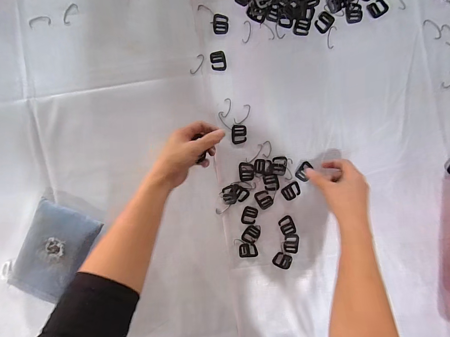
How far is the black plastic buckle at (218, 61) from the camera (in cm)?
42.5
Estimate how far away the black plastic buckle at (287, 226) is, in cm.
43.9
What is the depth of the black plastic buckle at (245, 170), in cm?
43.5
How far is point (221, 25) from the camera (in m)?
0.419
